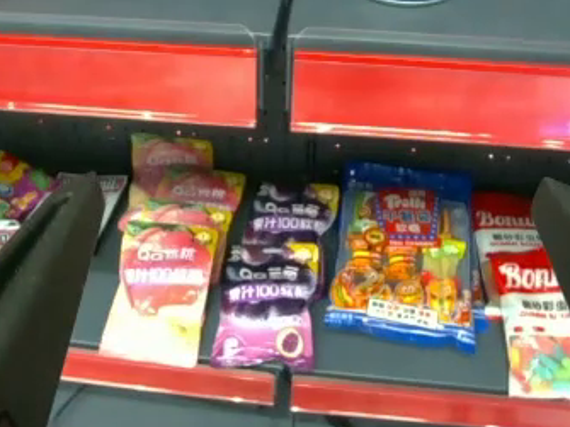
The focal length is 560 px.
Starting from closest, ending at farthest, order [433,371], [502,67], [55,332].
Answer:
[55,332] < [502,67] < [433,371]

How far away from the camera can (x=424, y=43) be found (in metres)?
0.264

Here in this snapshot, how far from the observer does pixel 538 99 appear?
265 mm

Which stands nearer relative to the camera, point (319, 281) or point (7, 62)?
point (7, 62)

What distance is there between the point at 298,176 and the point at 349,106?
47.6 centimetres

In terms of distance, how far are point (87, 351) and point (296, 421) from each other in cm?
42.6

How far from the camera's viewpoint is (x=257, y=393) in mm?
600

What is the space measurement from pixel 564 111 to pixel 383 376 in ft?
1.267

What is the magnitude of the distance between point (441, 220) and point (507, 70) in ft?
1.404

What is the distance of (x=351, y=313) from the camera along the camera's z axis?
0.599m

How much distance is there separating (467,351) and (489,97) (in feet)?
1.310

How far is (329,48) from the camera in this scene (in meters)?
0.266

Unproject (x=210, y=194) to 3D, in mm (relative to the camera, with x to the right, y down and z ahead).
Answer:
(-95, -23, 718)

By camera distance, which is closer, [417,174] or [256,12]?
[256,12]

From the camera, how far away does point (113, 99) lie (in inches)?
11.41

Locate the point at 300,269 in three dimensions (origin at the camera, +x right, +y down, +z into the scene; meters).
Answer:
(0.019, 0.066, 0.648)

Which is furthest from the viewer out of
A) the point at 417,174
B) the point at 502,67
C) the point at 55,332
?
the point at 417,174

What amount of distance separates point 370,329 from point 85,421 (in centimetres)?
55.6

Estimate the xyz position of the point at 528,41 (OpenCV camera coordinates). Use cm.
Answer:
(11.6, -8.1, 26.5)

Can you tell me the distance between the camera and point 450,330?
1.931 ft

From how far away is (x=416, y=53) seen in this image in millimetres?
263

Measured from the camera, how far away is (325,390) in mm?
585

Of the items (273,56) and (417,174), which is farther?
(417,174)
